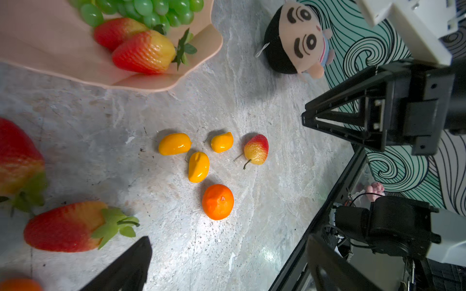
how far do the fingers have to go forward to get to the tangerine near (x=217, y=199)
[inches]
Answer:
about 3.6 inches
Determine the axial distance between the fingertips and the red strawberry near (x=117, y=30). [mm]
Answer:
about 139 millimetres
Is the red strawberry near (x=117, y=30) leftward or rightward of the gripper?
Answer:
left
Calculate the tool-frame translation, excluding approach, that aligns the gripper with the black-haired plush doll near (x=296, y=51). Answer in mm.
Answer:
right: 117 millimetres / up: 102 millimetres
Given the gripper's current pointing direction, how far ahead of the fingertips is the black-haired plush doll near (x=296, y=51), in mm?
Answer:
about 262 millimetres
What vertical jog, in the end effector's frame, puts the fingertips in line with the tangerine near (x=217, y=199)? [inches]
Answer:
down: 2.2 inches
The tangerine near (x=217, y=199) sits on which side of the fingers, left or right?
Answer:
left
